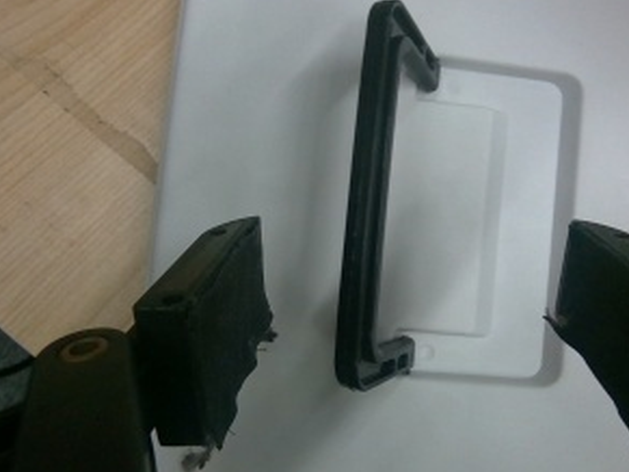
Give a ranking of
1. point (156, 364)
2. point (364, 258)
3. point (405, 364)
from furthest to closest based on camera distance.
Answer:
point (405, 364), point (364, 258), point (156, 364)

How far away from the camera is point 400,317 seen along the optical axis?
0.16 meters

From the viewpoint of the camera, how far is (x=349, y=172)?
0.552 feet

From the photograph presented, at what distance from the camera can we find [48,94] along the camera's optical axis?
19.5 cm

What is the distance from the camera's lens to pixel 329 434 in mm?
162

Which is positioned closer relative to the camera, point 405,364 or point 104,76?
point 405,364

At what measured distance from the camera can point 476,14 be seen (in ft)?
0.55

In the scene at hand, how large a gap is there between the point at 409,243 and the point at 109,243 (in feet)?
0.38

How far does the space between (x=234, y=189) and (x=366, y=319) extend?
0.07 meters

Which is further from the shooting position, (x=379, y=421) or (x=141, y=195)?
(x=141, y=195)

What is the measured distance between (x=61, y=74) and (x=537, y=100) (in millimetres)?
185

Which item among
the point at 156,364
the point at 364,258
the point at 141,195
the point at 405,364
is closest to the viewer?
the point at 156,364

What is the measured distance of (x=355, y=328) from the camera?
0.384 feet

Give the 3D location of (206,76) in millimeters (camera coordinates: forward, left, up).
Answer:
(172, 38, 57)

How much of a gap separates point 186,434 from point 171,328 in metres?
0.02

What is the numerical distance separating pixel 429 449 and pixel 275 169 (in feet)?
0.37

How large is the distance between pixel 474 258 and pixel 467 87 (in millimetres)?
63

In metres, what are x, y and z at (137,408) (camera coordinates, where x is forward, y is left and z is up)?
(0.061, 0.022, -0.021)

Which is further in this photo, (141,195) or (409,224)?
(141,195)

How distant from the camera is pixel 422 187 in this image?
0.17 meters

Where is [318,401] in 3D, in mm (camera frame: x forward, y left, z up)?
(163, -2, -57)

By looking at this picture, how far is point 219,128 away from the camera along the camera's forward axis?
0.561ft

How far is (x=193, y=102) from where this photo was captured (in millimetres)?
172
